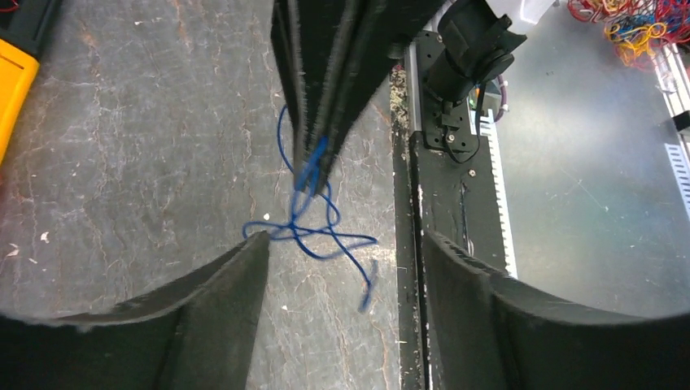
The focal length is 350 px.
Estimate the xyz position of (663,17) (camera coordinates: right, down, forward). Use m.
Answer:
(0.565, -0.321, 0.629)

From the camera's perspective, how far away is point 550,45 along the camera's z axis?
0.608 m

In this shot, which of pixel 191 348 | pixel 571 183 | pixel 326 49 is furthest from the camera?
pixel 571 183

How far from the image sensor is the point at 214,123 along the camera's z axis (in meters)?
0.405

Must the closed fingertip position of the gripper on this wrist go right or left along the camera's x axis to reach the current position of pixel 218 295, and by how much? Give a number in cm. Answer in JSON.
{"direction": "left", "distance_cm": 3.2}

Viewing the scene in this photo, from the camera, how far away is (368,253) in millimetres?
401

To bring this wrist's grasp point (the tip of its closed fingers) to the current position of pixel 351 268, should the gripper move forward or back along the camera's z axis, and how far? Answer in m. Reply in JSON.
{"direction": "forward", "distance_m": 0.241}

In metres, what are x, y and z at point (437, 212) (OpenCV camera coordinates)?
(0.109, 0.022, 0.441)

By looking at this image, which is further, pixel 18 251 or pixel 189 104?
pixel 189 104

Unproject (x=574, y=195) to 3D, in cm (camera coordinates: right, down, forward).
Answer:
(32.8, 0.0, 50.8)

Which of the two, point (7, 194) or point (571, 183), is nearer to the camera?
point (7, 194)

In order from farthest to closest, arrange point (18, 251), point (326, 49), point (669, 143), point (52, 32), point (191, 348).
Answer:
1. point (669, 143)
2. point (52, 32)
3. point (18, 251)
4. point (326, 49)
5. point (191, 348)

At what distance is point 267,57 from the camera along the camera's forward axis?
454mm

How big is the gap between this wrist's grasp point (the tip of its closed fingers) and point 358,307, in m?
0.251

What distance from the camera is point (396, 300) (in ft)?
1.286

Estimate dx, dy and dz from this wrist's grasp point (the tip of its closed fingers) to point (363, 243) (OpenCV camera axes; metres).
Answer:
(0.017, 0.036, 0.255)

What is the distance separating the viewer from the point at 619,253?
49.3 centimetres

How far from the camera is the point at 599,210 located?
0.511m

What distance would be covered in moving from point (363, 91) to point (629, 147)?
639 millimetres

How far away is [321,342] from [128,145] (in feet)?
0.958

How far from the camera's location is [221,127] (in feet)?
1.332

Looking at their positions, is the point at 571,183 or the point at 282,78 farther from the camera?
the point at 571,183

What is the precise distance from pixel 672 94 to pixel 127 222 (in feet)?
2.967

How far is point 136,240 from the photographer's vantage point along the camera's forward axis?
34.4 centimetres

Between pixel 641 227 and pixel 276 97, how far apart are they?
563mm

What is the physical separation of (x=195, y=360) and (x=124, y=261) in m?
0.319

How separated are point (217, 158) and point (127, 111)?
0.361 feet
